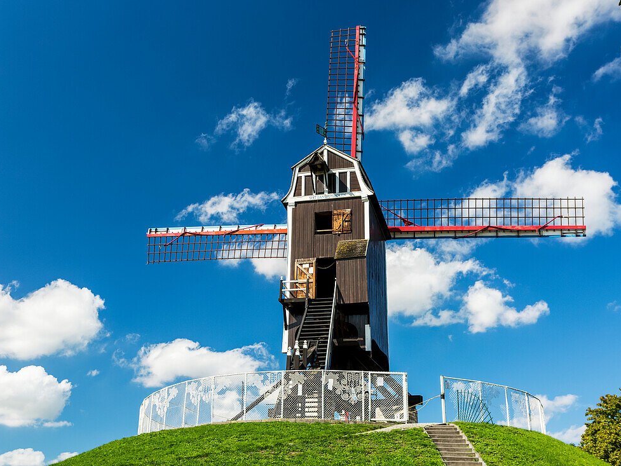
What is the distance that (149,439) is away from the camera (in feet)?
62.8

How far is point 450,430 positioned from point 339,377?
12.4ft

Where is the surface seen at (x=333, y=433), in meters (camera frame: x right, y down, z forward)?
(0.68, 5.99, 18.34)

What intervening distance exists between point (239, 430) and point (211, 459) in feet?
8.07

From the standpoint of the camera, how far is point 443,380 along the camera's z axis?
1953 centimetres

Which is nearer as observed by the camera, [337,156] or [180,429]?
[180,429]

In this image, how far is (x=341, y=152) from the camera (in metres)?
29.7

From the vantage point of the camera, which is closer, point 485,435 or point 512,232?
point 485,435

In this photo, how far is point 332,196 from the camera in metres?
29.1

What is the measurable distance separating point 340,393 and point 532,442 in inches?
235

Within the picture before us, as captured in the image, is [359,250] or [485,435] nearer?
[485,435]

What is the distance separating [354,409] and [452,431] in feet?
10.3

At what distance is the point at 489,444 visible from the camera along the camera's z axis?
17.8m

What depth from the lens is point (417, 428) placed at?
18.8 metres

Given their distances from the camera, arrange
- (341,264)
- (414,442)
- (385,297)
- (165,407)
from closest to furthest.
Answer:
(414,442) < (165,407) < (341,264) < (385,297)

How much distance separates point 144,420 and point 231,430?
439 centimetres

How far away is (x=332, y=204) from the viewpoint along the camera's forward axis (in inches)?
1144

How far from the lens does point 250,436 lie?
1833 centimetres

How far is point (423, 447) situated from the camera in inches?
678

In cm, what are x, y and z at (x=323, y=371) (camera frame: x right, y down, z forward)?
(43, 445, 1973)

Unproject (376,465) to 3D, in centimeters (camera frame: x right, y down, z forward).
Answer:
(170, 597, 1579)

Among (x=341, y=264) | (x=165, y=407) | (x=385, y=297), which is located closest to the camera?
(x=165, y=407)

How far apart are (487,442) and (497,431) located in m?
1.21
